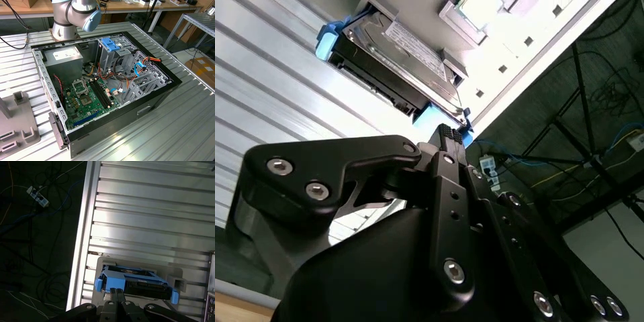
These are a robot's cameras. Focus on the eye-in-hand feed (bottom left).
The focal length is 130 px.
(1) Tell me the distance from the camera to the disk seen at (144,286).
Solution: ~19.1 cm
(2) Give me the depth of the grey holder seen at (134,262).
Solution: ~34.1 cm
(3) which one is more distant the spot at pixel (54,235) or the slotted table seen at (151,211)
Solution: the spot at pixel (54,235)
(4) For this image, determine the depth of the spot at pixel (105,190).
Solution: ~35.5 cm
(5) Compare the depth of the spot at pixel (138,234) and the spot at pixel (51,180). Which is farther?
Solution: the spot at pixel (51,180)
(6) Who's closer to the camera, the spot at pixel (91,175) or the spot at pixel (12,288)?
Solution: the spot at pixel (91,175)
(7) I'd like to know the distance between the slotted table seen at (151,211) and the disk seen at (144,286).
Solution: ~22.2 cm
